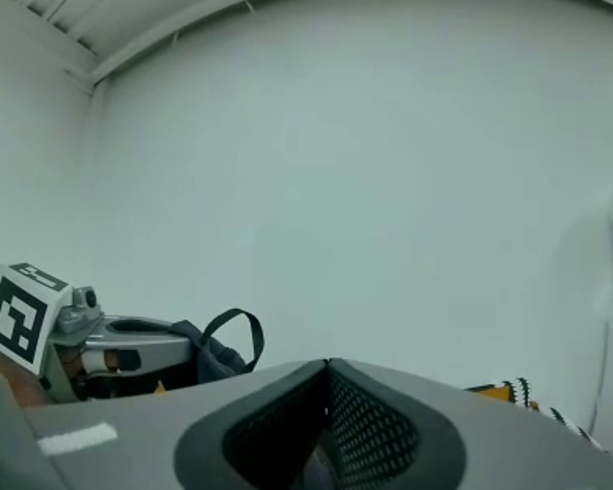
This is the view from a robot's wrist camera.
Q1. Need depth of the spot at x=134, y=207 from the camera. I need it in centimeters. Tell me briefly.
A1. The range from the camera to the spot at x=134, y=207 is 147.7 cm.

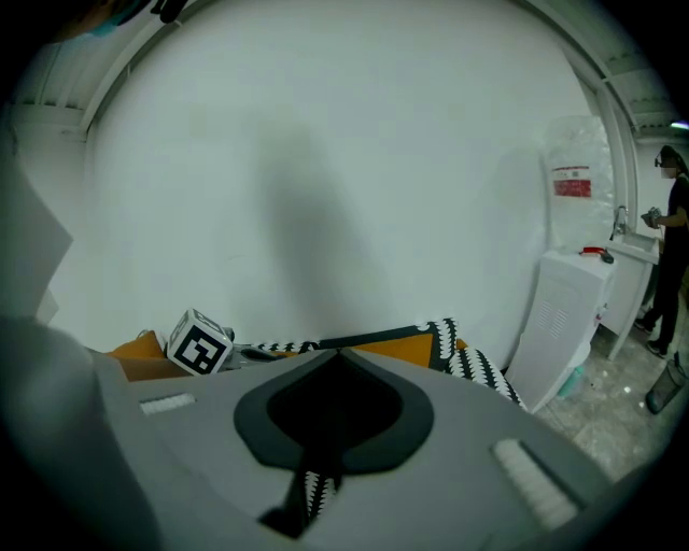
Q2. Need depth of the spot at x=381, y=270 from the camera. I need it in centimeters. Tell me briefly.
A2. The range from the camera to the spot at x=381, y=270 is 49.8 cm.

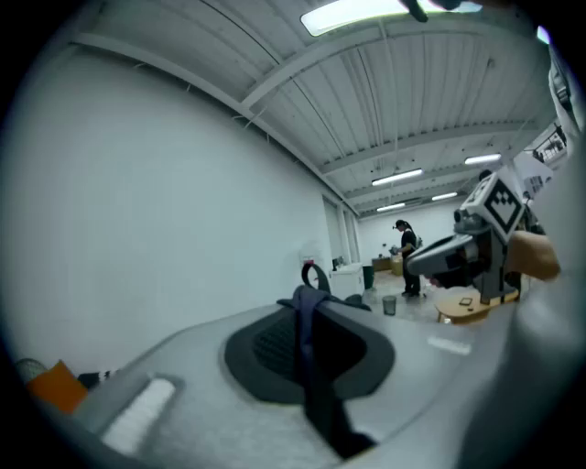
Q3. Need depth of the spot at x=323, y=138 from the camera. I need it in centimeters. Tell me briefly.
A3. The range from the camera to the spot at x=323, y=138 is 240.7 cm.

